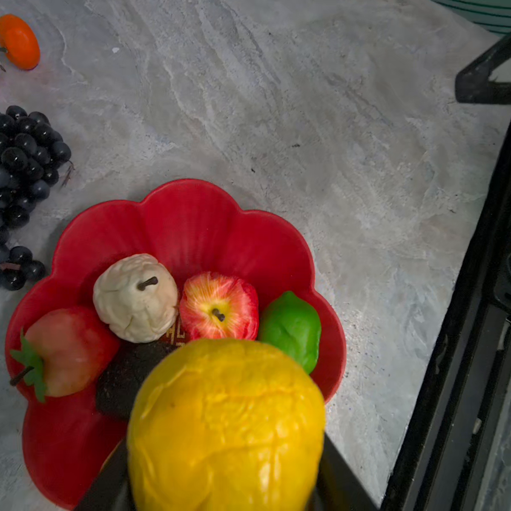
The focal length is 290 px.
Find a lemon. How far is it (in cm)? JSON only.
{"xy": [225, 426], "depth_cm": 6.3}
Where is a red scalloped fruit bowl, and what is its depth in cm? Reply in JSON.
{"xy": [189, 224], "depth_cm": 27.0}
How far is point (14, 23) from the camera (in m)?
0.291
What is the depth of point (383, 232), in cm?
31.2
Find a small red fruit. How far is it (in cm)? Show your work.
Position in the image: (220, 300)
Opposite edges: (179, 305), (257, 305)
Size in the image = 257 - 179 = 78 px
True size: about 5.9 cm
Depth = focal length * true size / size in the image = 290 * 5.9 / 78 = 21.9 cm
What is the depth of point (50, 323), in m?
0.201
